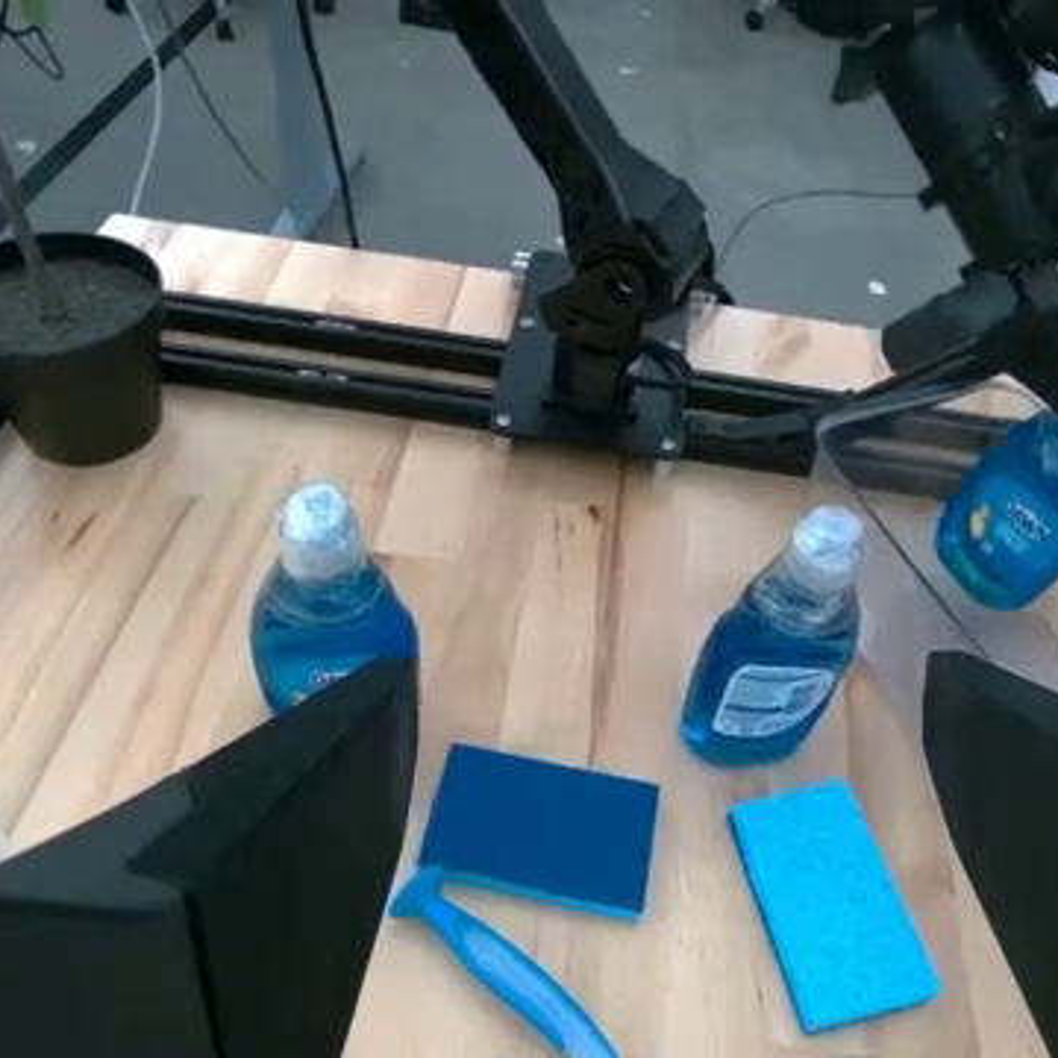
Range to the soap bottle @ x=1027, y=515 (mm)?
I'd estimate 496 millimetres.

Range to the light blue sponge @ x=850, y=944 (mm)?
I'd estimate 422 millimetres.

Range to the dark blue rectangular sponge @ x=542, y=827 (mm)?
I'd estimate 444 millimetres.

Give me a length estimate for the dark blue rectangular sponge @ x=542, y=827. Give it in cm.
Maybe 10.4 centimetres.

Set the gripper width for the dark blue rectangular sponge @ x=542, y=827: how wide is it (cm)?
Around 6.2 centimetres across.

